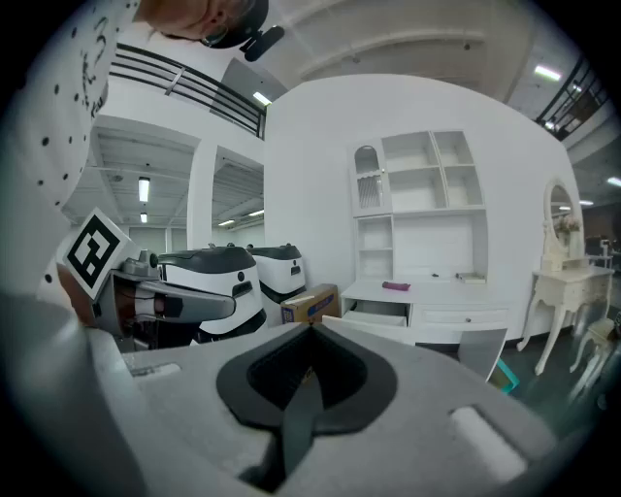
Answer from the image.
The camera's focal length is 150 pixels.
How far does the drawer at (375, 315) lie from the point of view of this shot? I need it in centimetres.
About 75.0 centimetres.
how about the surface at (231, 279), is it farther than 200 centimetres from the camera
No.
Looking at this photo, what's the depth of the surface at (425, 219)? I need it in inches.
About 40.2 inches.
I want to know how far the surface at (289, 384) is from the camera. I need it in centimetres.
About 7.3 centimetres.
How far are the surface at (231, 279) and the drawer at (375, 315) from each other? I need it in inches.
About 31.1 inches.
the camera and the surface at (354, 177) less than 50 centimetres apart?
No.
